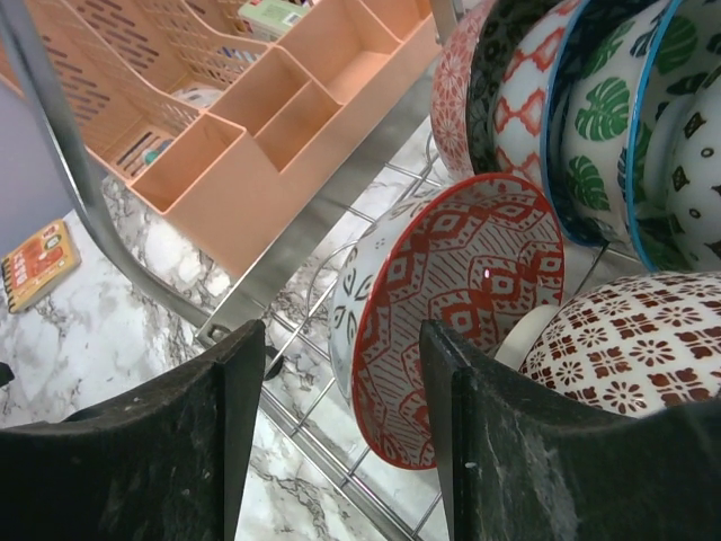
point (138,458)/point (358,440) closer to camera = point (138,458)
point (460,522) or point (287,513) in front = point (460,522)
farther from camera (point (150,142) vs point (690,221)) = point (150,142)
